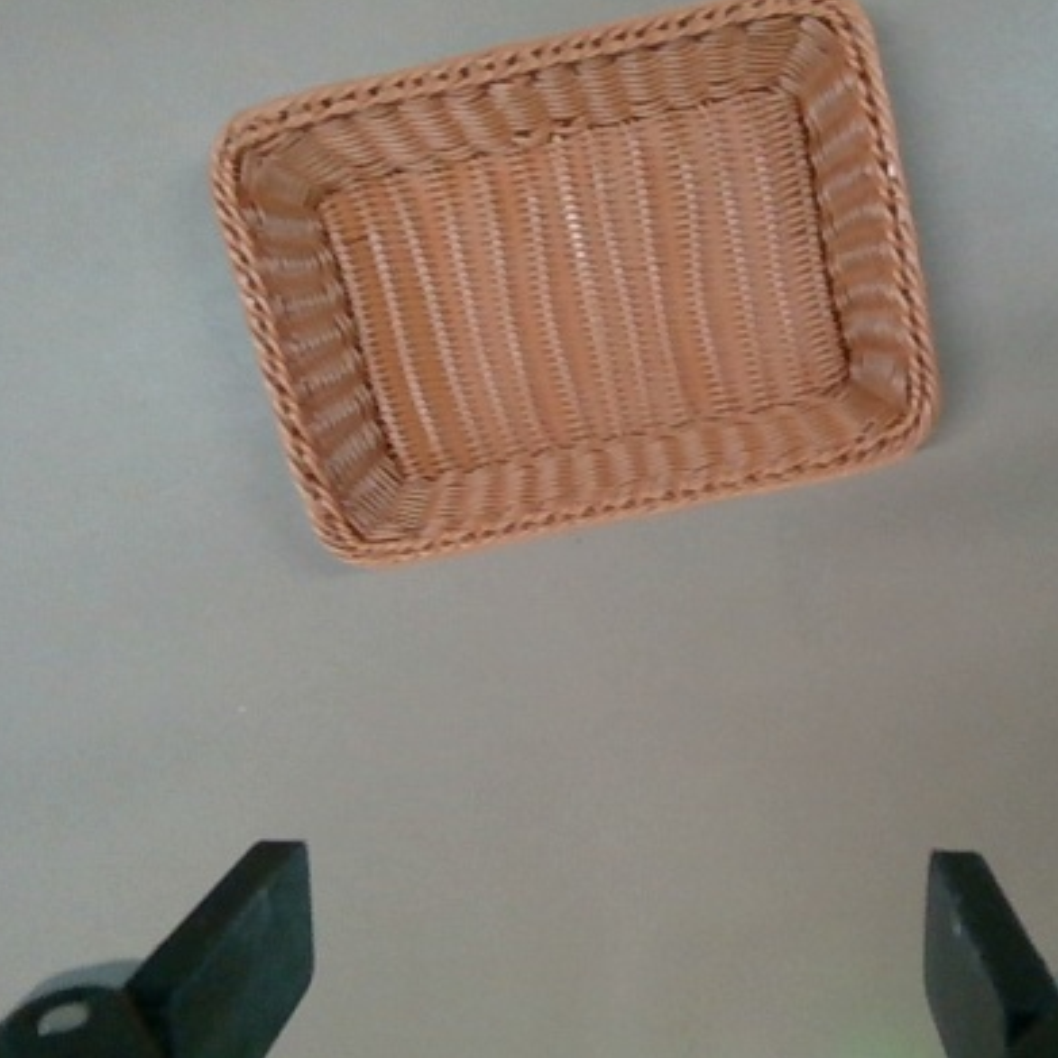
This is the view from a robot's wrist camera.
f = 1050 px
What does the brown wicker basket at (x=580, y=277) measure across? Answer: I'd say 24.2 centimeters.
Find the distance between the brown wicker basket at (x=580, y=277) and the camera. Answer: It's 59.5 centimeters away.
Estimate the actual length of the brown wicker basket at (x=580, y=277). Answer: 34.3 centimeters.
